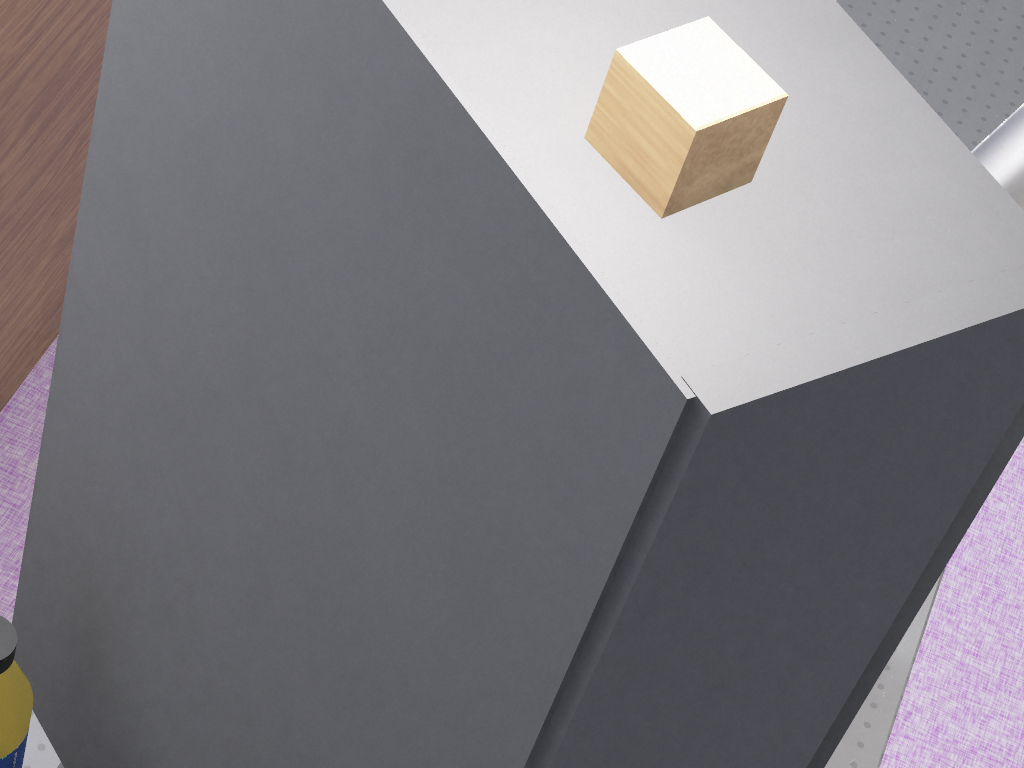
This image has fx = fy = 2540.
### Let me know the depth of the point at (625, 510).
86 cm

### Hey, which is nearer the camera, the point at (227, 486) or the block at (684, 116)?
The block at (684, 116)

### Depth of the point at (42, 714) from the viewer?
143 cm

